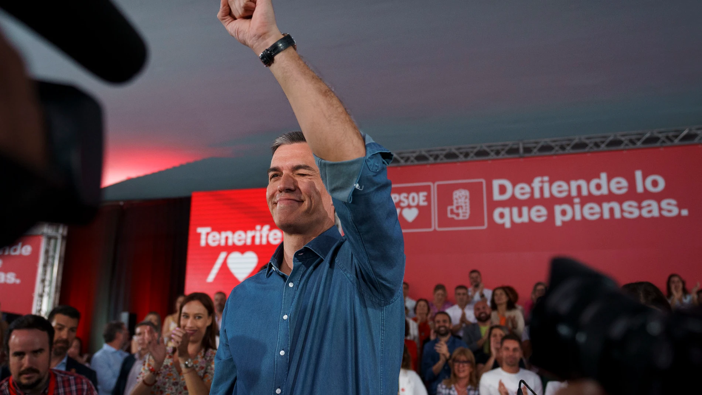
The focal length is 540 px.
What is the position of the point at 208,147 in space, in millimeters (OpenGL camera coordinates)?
(-2234, 788, -8398)

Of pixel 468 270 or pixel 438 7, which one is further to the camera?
pixel 468 270

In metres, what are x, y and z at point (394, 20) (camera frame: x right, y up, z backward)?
(0.42, 1.71, -5.16)

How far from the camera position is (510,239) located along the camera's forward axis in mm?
6387

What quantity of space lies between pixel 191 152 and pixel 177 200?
8.70ft

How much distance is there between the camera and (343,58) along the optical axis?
5.90 m

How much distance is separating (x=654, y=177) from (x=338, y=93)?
6.12 metres

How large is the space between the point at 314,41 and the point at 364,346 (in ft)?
16.0

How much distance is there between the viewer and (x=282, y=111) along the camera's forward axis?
23.6 feet

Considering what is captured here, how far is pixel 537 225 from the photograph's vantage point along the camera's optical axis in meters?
6.34

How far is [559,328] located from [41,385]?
3077 mm

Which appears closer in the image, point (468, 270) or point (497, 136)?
point (468, 270)

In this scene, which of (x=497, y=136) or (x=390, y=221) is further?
(x=497, y=136)

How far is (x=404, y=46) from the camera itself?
559 centimetres

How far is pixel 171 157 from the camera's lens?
8.83m

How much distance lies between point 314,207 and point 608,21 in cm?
481

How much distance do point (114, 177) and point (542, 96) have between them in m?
7.26

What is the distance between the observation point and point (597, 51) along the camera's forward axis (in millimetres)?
5590

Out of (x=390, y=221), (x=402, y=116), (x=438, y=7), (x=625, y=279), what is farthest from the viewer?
(x=402, y=116)

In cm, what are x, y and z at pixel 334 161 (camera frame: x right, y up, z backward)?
(-3, 6, -88)

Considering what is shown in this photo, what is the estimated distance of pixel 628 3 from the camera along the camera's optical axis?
4.84 m

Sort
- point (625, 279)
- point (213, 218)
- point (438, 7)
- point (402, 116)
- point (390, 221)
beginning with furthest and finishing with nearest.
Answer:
1. point (213, 218)
2. point (402, 116)
3. point (625, 279)
4. point (438, 7)
5. point (390, 221)

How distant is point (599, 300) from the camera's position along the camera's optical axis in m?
0.50
